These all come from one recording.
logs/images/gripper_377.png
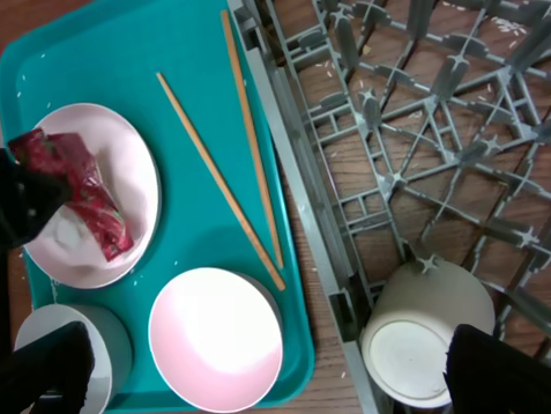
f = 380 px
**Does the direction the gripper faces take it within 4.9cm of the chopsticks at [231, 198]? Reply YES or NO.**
NO.

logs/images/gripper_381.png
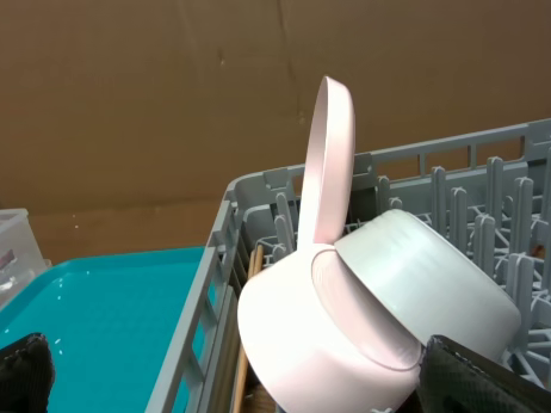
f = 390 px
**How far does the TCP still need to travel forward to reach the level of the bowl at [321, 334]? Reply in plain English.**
8.3cm from the fingertips.

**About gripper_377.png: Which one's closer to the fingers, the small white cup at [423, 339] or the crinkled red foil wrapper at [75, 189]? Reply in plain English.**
Should be the small white cup.

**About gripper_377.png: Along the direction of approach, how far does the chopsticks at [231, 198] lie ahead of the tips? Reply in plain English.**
About 24.4cm.

